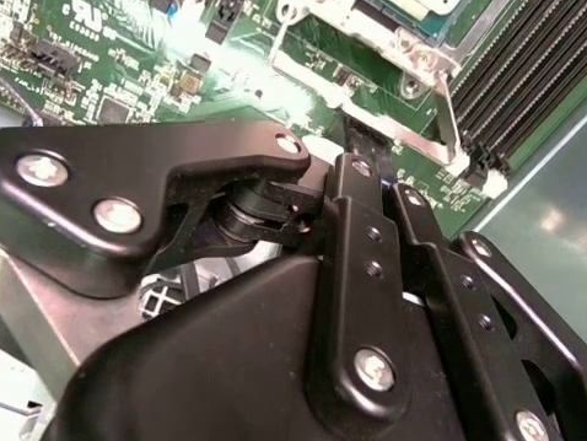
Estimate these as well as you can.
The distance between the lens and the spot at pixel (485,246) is 127 millimeters.
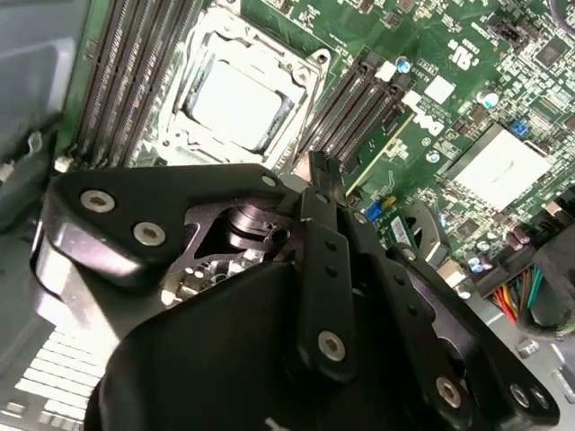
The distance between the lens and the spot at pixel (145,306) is 71 millimeters.
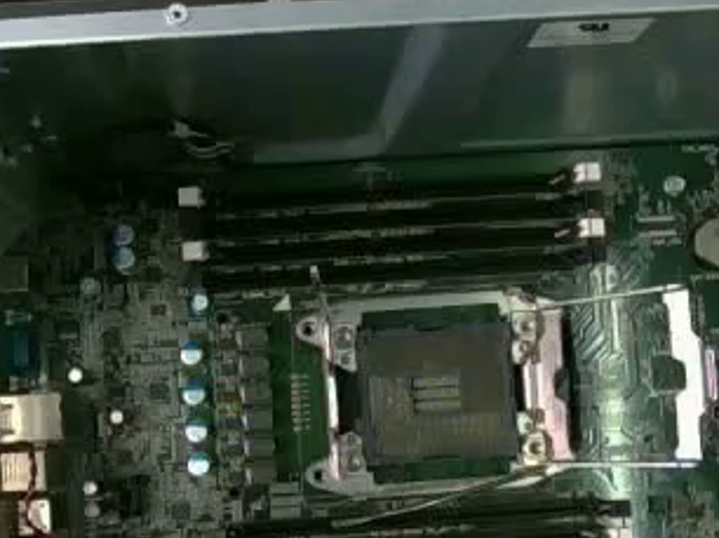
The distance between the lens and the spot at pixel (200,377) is 344 millimeters.
